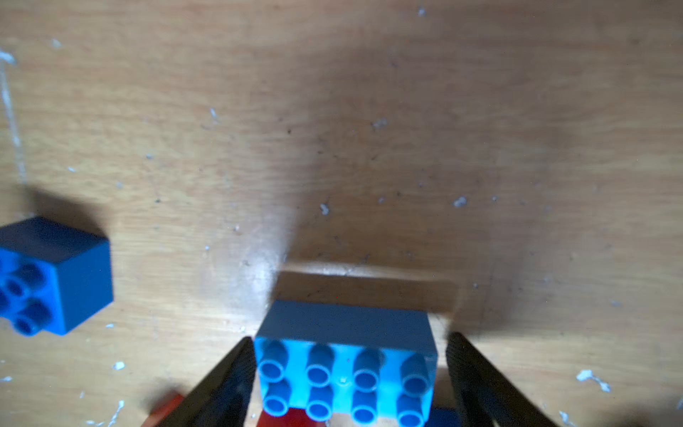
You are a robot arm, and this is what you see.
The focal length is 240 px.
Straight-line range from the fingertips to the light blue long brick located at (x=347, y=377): 11 millimeters.
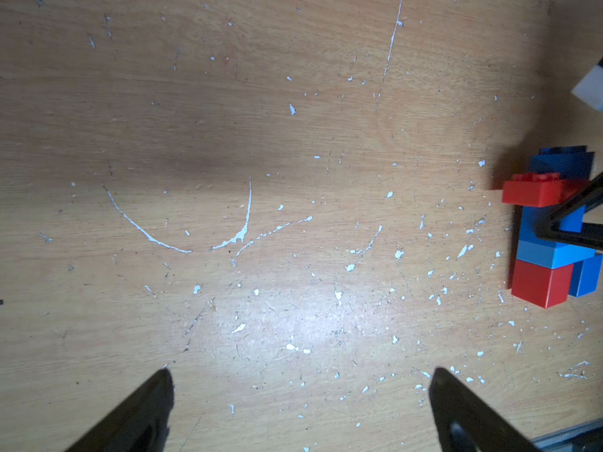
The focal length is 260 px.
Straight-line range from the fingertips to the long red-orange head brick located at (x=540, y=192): 254 millimeters.
